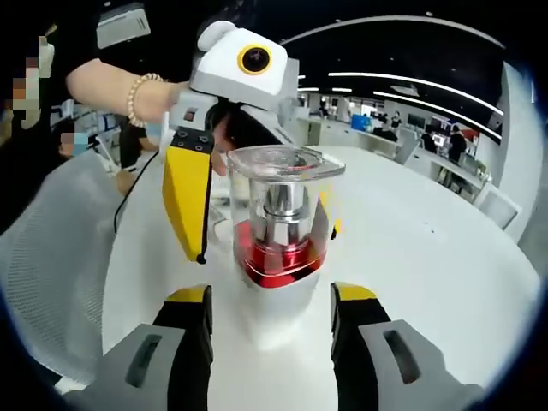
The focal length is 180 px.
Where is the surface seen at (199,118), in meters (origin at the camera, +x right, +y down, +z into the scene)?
(-0.053, -0.066, 0.117)

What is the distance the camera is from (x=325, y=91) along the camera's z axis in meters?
4.47

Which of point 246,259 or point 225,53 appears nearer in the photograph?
point 246,259

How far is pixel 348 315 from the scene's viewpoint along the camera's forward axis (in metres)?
0.07

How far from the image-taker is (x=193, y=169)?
0.312 ft

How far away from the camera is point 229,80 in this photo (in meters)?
0.11

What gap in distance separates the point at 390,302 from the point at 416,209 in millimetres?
338

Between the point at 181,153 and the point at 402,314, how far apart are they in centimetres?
27.6

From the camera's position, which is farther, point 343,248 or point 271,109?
point 343,248

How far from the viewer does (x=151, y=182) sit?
455mm

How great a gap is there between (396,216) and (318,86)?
562.5 centimetres

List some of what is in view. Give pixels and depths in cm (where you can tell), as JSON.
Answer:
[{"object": "bead bracelet", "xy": [131, 95]}, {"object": "single skincare bottle", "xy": [278, 257], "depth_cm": 7.0}, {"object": "grey mesh chair", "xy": [60, 257]}]

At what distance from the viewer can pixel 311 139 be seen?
12.284ft

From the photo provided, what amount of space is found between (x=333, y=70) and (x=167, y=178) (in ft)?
19.40

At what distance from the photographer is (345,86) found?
4.20m

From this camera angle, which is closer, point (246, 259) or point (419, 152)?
point (246, 259)

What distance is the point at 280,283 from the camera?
71 mm

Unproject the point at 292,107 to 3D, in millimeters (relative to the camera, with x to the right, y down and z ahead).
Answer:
(458, -2135, 3474)
